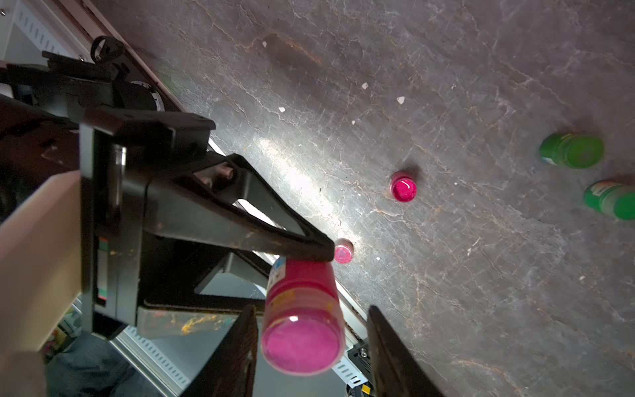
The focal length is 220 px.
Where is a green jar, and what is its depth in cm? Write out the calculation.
Pixel: (572, 151)
Edge pixels: (570, 167), (573, 134)
Size in the image = sqrt((573 - 570)**2 + (167 - 134)**2) = 33 px
Actual size ~ 3.3 cm
Depth = focal length * actual size / size in the image = 220 * 3.3 / 33 = 22.0 cm
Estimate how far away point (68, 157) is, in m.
0.101
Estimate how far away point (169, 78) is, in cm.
33.9
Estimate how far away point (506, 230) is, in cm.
29.8
